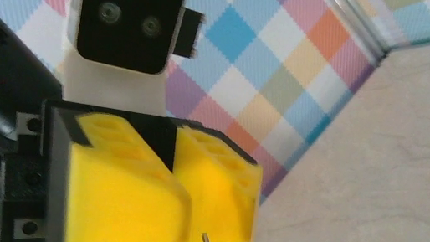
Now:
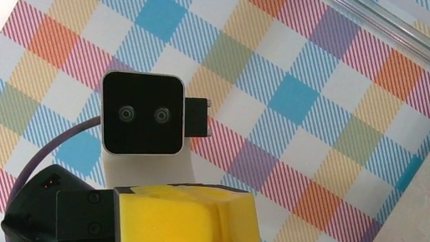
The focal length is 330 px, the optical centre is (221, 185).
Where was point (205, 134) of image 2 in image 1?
moved
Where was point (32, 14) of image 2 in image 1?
out of view
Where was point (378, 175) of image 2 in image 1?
[293, 126]
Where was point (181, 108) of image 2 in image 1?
moved
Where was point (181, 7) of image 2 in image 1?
out of view
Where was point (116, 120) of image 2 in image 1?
moved
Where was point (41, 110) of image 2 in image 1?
out of view
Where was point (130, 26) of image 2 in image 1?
out of view
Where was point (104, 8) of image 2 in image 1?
out of view
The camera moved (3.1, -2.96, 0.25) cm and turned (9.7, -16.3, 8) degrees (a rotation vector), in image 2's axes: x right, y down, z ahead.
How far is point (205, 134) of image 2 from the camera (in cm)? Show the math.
Same point in image 1: it moved, so can't triangulate
Depth ≈ 19.0 cm
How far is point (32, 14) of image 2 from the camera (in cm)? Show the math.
Same point in image 1: out of view, so can't triangulate
Depth ≈ 71.9 cm
